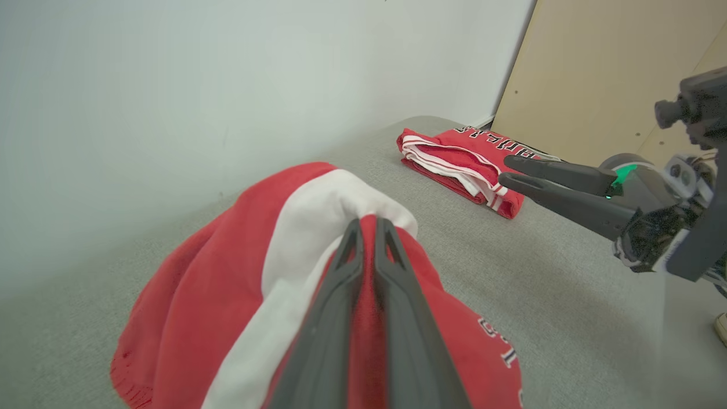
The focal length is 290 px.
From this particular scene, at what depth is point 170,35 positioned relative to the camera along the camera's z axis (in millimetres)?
327

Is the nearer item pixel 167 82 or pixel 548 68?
pixel 167 82

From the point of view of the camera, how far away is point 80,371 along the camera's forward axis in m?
0.20

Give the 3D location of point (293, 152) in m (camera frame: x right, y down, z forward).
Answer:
(-0.136, -0.099, 0.541)

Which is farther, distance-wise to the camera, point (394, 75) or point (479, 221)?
point (394, 75)

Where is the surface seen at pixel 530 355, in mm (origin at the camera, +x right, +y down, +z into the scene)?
(139, 126, 236)

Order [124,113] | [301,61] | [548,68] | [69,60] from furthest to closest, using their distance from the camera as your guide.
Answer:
[548,68], [301,61], [124,113], [69,60]

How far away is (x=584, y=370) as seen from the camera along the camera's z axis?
23.0 cm

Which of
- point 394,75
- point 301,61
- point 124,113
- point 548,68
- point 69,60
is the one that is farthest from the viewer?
point 548,68

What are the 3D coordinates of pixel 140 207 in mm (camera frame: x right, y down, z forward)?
(-313, 4, 388)

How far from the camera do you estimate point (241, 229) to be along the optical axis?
146mm

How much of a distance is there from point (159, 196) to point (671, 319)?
24.66 inches

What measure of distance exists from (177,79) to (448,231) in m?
0.39

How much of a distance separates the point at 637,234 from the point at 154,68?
49.4 cm

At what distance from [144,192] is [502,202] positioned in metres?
0.48

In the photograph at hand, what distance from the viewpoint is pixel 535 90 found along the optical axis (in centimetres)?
101.1

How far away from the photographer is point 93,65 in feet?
0.95

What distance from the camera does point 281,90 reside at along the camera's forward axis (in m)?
0.47

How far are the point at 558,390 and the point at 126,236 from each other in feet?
1.73

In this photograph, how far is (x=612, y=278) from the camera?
0.31m

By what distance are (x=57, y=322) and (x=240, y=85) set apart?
34.4cm

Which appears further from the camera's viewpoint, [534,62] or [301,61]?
[534,62]

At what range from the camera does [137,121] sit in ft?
1.12
